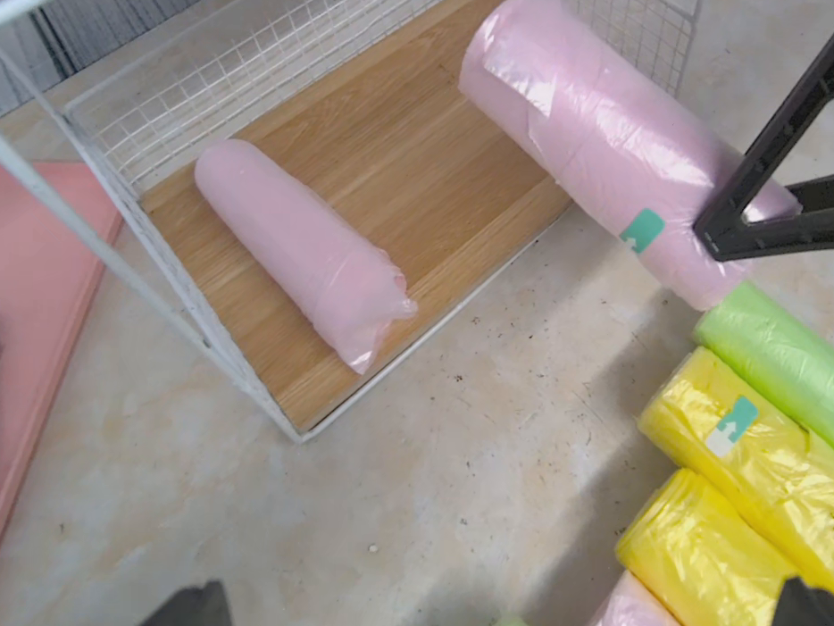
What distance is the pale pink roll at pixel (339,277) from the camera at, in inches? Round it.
I'd estimate 12 in.
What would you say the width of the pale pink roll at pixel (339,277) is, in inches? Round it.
Something like 2 in.
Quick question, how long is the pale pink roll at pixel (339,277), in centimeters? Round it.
14 cm end to end.
